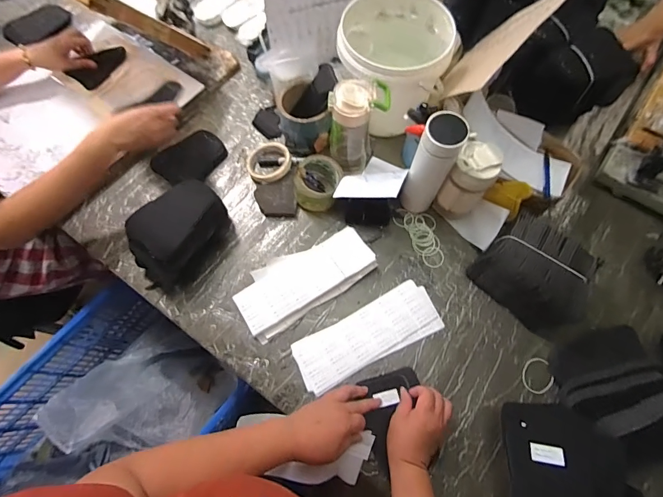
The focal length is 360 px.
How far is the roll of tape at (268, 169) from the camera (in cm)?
76.5
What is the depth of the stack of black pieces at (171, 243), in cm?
66.9
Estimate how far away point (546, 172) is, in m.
0.684
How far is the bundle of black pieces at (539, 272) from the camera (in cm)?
63.8
